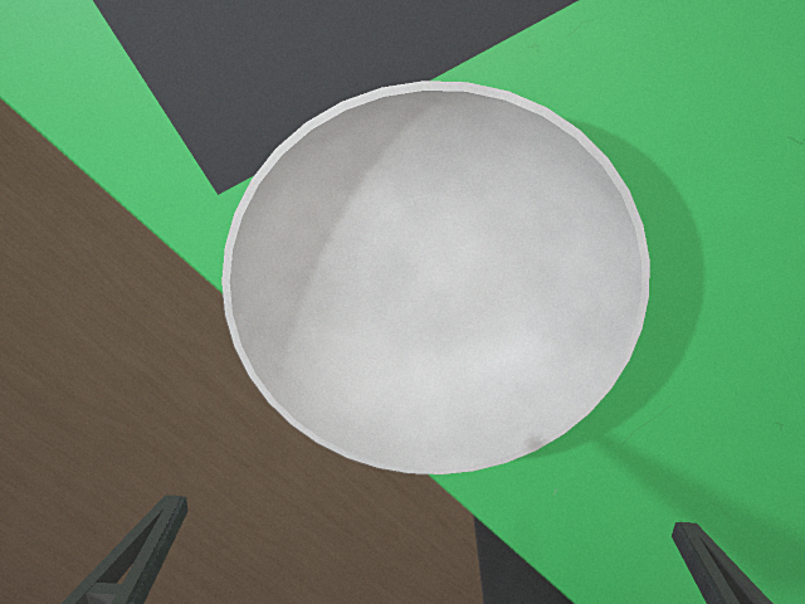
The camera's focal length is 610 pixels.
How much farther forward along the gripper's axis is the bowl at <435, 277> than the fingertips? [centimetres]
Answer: 15.4 cm
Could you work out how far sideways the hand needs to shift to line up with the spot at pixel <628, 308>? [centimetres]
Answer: right by 8.2 cm
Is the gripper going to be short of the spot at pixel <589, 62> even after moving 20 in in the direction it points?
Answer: no
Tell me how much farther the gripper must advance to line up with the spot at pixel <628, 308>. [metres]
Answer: 0.117 m
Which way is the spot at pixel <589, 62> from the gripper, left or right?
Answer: right
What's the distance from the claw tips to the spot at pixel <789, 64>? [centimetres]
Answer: 23.1 cm
